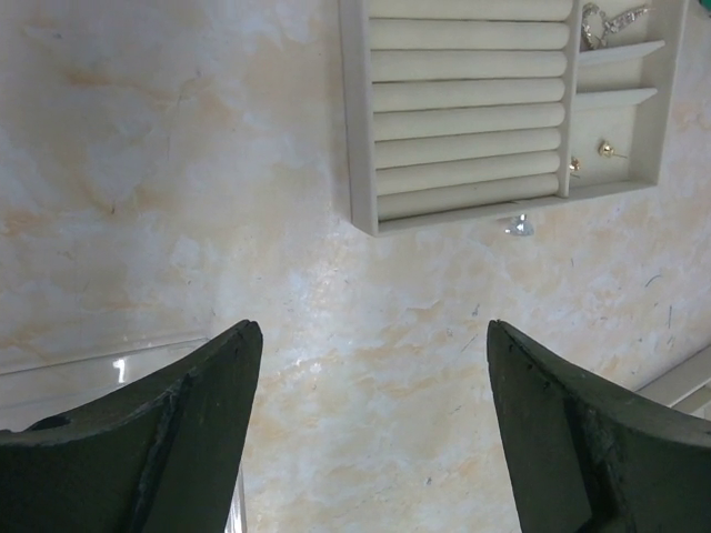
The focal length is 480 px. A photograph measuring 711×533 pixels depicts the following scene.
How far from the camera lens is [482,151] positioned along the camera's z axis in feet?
0.94

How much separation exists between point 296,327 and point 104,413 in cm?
21.5

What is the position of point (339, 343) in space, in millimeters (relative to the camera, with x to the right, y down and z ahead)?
(-10, 49, 308)

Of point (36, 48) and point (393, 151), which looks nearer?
point (36, 48)

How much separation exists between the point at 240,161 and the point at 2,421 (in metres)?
0.18

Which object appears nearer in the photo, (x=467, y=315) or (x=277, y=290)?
(x=277, y=290)

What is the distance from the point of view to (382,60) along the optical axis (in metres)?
0.25

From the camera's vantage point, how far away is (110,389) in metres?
0.26

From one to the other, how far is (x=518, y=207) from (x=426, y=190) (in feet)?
0.21

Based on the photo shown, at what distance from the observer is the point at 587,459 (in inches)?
3.03

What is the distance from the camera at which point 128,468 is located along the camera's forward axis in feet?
0.23

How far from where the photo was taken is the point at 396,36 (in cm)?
24.5

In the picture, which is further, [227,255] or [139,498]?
[227,255]

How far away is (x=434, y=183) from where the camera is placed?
0.28 metres

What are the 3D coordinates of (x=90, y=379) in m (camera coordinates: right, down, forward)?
(-0.140, 0.060, 0.257)

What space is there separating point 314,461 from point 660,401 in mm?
328

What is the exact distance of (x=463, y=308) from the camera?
0.34 metres
